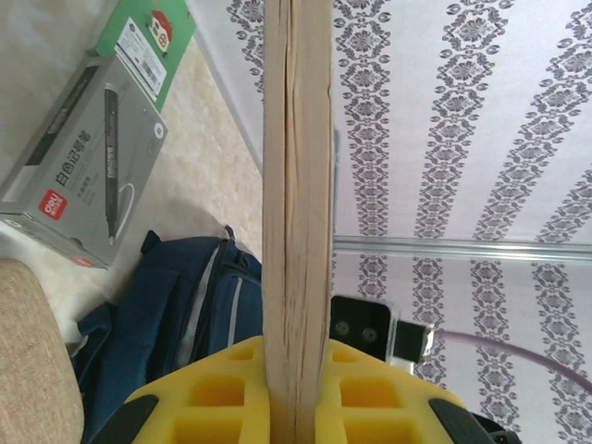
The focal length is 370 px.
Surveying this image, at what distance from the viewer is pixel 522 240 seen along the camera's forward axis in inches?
33.39

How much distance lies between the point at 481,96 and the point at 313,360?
0.568 m

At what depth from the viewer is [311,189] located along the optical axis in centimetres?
6.7

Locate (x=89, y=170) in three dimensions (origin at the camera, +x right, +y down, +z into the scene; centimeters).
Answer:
(-14.3, -3.9, 25.8)

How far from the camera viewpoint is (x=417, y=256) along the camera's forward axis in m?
0.932

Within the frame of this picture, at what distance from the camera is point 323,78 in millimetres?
66

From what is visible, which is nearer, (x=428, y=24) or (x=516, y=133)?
(x=428, y=24)

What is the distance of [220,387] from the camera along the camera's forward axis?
71 mm

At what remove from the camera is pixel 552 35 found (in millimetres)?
426

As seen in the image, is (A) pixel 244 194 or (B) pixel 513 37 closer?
(B) pixel 513 37

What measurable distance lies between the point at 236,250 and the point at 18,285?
0.271 m

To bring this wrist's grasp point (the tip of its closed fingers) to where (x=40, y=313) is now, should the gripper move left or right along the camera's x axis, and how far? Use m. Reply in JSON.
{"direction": "left", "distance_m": 0.158}

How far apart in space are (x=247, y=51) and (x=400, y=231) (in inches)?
23.11

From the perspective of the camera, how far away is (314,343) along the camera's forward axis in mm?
68

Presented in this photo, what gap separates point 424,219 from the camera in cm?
84.1

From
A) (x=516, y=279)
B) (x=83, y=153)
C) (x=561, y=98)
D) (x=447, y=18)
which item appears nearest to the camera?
(x=83, y=153)

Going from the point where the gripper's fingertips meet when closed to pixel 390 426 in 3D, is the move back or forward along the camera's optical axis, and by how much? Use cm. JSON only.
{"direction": "back", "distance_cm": 3.5}

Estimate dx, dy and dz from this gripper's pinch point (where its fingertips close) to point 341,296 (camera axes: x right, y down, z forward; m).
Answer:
(0.033, 0.012, 0.141)

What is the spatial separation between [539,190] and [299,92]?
782mm

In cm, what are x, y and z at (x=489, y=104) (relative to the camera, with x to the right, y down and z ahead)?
(29.3, -17.7, 52.8)

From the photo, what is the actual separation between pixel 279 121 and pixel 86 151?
0.238 m

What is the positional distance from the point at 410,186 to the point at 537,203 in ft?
0.837

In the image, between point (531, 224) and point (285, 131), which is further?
point (531, 224)

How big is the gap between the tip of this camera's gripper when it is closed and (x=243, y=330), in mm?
358

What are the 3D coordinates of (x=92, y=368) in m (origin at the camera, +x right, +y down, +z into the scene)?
(-0.158, 0.115, 0.290)

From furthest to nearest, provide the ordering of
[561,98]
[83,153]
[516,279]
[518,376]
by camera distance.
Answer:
[516,279] → [518,376] → [561,98] → [83,153]

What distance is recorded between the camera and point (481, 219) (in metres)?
0.804
